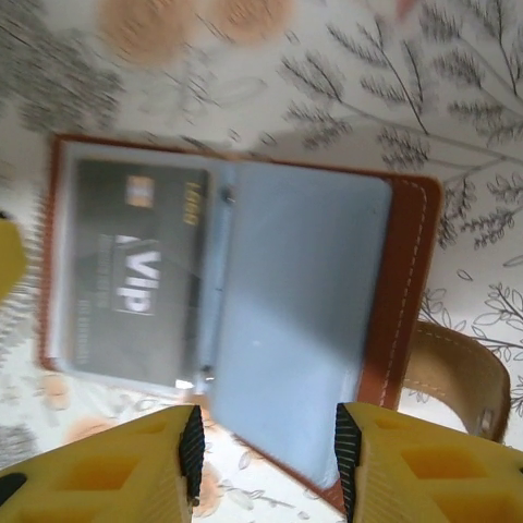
**In which direction and by how much should the end effector translate sideways to align with the grey credit card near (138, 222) in cm?**
Roughly 4.9 cm to the left.

**In the picture from the camera on the wrist, what's the up/down difference between the grey credit card and the gripper's direction line in cm?**
A correction of 1.6 cm up.

**Estimate how much forward motion is left before the fingertips come level with the grey credit card. [cm]**
8.6 cm.

